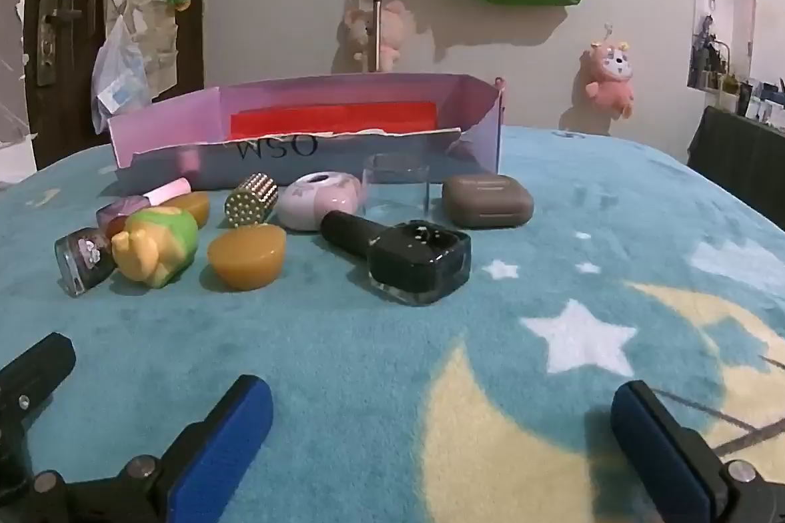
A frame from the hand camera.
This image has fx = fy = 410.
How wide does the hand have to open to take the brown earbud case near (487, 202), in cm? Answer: About 5.3 cm, judging by the image.
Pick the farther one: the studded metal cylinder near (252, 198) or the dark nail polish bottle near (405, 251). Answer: The studded metal cylinder sits farther back.
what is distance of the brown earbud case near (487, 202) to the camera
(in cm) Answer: I'd estimate 21.8 cm.
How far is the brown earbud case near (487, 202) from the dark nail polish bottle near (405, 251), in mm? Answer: They're about 77 mm apart.
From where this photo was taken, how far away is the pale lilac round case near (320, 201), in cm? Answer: Depth: 20.4 cm.
